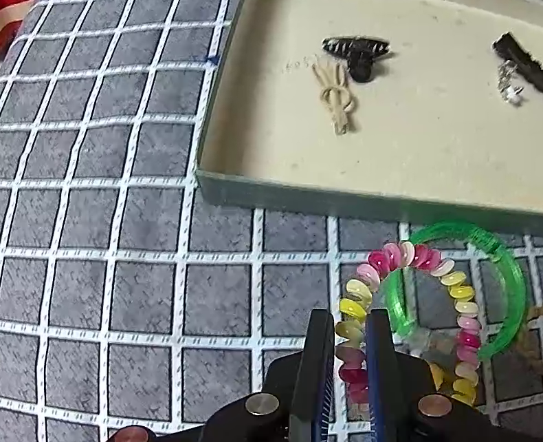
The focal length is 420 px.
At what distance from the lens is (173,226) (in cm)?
22.4

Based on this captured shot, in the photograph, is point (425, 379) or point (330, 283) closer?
point (425, 379)

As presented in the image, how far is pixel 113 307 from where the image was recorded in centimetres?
20.7

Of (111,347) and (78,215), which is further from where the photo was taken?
(78,215)

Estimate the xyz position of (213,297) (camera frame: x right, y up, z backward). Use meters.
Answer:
(-0.030, -0.038, -0.209)

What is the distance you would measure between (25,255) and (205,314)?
0.379 feet

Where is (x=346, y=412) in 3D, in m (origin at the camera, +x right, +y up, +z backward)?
(0.033, -0.092, -0.187)

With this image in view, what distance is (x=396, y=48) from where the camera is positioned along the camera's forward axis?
0.268 m

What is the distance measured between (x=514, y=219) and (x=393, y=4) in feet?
0.642

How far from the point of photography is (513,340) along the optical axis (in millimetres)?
193

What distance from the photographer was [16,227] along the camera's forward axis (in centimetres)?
22.4

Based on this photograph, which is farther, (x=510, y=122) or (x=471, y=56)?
(x=471, y=56)

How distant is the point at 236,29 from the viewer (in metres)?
0.243

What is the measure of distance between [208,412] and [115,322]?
0.213ft

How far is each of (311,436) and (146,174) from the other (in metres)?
0.195

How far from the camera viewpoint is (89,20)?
0.288 meters

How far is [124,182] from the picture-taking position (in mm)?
234
